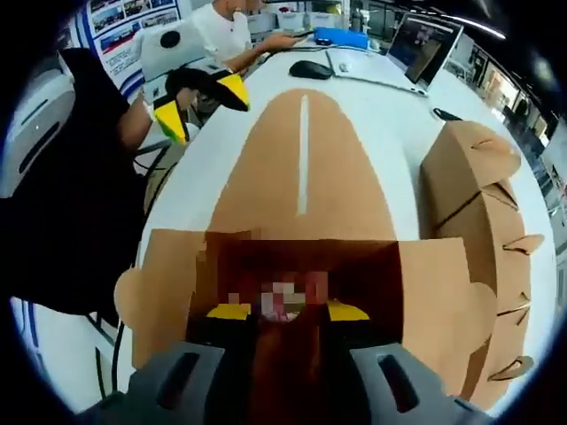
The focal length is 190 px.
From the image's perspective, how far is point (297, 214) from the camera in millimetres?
85

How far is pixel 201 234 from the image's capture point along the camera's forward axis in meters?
0.087

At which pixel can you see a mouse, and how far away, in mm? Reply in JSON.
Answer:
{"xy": [310, 69], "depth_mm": 320}

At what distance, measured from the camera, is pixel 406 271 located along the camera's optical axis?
71 mm

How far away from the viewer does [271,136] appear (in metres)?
0.095

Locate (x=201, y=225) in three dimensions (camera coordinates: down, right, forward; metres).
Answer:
(0.012, -0.091, 0.182)

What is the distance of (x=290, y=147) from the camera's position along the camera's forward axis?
93 millimetres

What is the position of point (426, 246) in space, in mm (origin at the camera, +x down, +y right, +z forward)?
(16, 69, 73)

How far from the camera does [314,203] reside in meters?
0.086

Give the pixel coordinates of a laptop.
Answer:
[416, 49]

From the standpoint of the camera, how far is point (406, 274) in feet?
0.229

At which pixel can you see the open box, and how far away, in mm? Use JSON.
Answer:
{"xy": [168, 274], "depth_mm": 78}

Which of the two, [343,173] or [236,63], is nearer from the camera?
[343,173]

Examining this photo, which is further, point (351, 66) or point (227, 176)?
point (351, 66)

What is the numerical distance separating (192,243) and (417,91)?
532 millimetres

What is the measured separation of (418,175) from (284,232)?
0.689 feet

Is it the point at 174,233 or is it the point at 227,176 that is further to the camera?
the point at 227,176

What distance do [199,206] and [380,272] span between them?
0.185 metres

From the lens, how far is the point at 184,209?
0.633 ft

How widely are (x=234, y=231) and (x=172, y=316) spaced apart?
0.054 m
